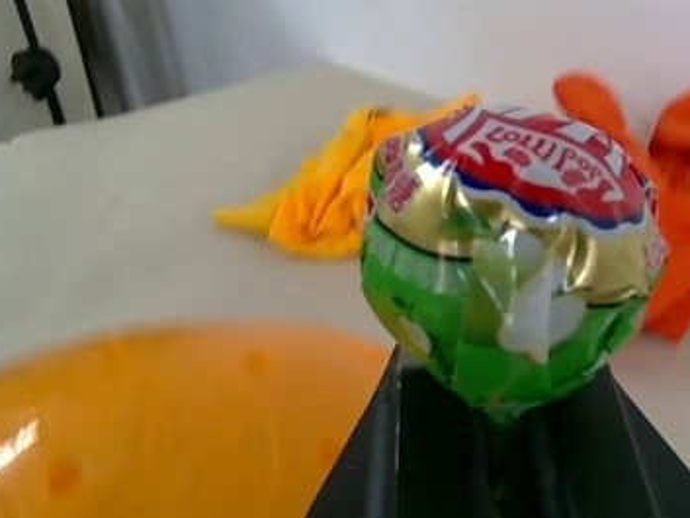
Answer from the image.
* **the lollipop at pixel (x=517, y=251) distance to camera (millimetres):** 62
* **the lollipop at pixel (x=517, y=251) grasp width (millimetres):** 27
